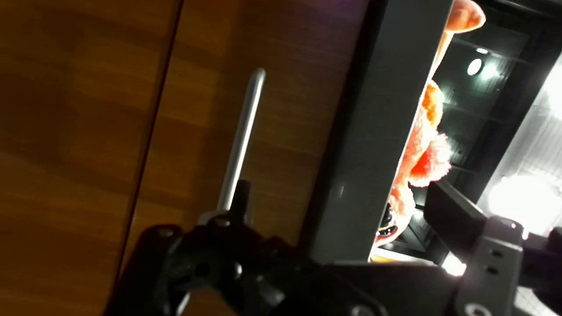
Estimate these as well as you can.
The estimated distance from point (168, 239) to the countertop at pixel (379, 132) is 0.145 m.
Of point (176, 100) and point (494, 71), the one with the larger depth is point (494, 71).
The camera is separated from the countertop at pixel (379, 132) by 0.202 m.
